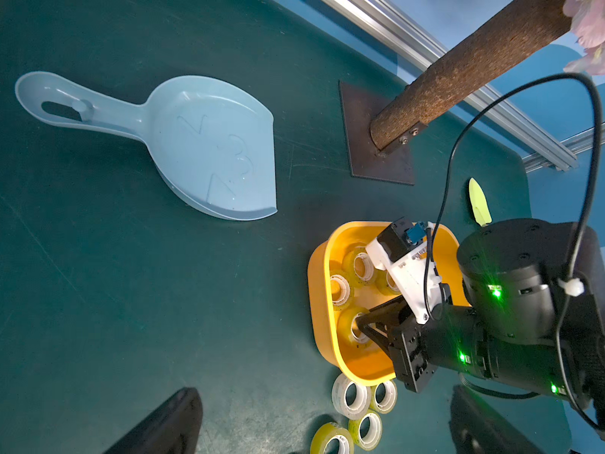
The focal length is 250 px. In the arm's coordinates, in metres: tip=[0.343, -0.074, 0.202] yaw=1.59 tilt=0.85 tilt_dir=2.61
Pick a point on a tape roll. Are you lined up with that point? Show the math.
Tape roll: at (331, 432)
Where the gripper would land if lowered straight down: (228, 336)
Gap right in the picture ~ 0.113 m
Gap up in the picture ~ -0.098 m
Picture right, in the arm's axes = (cos(yaw), sin(yaw)) = (cos(1.59), sin(1.59)) = (-0.019, 1.000)
Picture up, in the arm's axes = (-sin(yaw), cos(yaw)) = (-1.000, -0.019)
Move = gap right * picture right + gap up * picture up = 0.113 * (-0.019, 1.000) + (-0.098) * (-1.000, -0.019) = (0.096, 0.115) m
New position = tip + move = (0.343, -0.074) + (0.096, 0.115) = (0.439, 0.041) m
Length of the move = sqrt(0.096**2 + 0.115**2) = 0.150 m
Lined up (within 0.02 m)? 0.150 >= 0.02, so no
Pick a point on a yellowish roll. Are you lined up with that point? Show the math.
Yellowish roll: at (357, 265)
Where the gripper would land if lowered straight down: (228, 336)
Gap right in the picture ~ 0.155 m
Gap up in the picture ~ 0.075 m
Picture right, in the arm's axes = (cos(yaw), sin(yaw)) = (cos(1.59), sin(1.59)) = (-0.019, 1.000)
Picture up, in the arm's axes = (-sin(yaw), cos(yaw)) = (-1.000, -0.019)
Move = gap right * picture right + gap up * picture up = 0.155 * (-0.019, 1.000) + 0.075 * (-1.000, -0.019) = (-0.078, 0.154) m
New position = tip + move = (0.343, -0.074) + (-0.078, 0.154) = (0.265, 0.080) m
Length of the move = sqrt((-0.078)**2 + 0.154**2) = 0.173 m
Lined up (within 0.02 m)? 0.173 >= 0.02, so no
